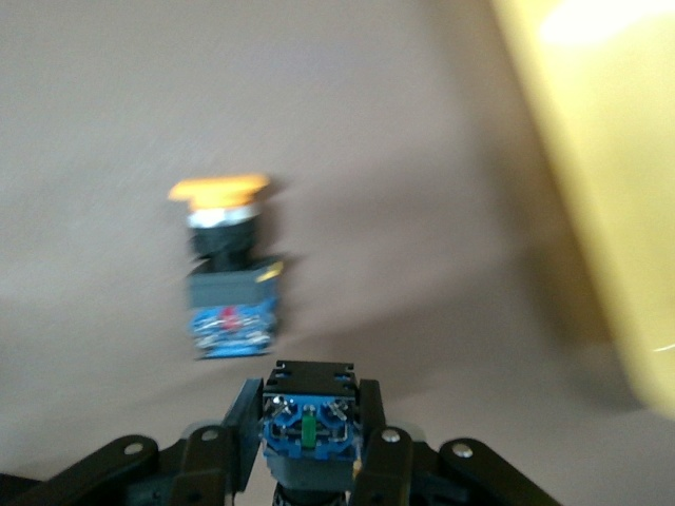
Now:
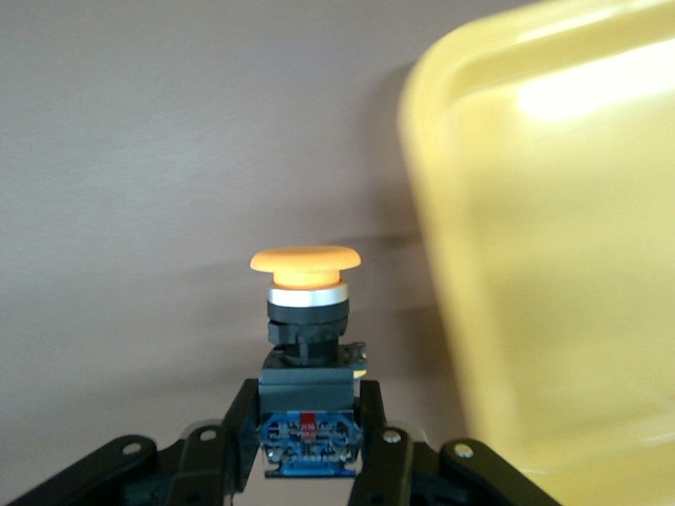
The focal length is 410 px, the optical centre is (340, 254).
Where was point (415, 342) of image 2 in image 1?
[522, 209]
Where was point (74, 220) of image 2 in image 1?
[133, 140]
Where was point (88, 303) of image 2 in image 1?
[161, 227]
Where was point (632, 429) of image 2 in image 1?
out of view
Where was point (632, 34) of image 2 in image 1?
out of view
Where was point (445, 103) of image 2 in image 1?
out of view
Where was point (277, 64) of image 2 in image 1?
out of view
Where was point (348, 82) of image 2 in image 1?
out of view
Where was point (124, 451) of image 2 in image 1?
on the gripper
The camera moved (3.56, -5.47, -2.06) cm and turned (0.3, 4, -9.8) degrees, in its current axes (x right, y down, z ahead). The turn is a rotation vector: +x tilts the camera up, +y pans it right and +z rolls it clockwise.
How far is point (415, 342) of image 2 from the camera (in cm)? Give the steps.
In image 1: (522, 209)
Lens distortion: small
With the camera's turn undone = (522, 209) rotated by (-0.3, -4, 9.8) degrees = (493, 241)
Shift in y = 241 − 342 = -101 px
Pixels from centre = 241 − 254 = -13 px
Depth = (focal length × move down − pixels from centre × move ahead) ÷ shift = (410 × (-5.47) − (-13) × (-2.06)) ÷ (-101) = (-2242.7 − 26.78) ÷ (-101) = -2269.48 ÷ (-101) = 22.5 cm
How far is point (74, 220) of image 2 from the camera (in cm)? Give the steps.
In image 1: (133, 140)
Lens distortion: small
With the camera's turn undone = (133, 140) rotated by (-0.3, -4, 9.8) degrees = (120, 101)
Shift in y = 101 − 220 = -119 px
Pixels from centre = 101 − 254 = -153 px
Depth = (focal length × move down − pixels from centre × move ahead) ÷ shift = (410 × (-5.47) − (-153) × (-2.06)) ÷ (-119) = (-2242.7 − 315.18) ÷ (-119) = -2557.88 ÷ (-119) = 21.5 cm
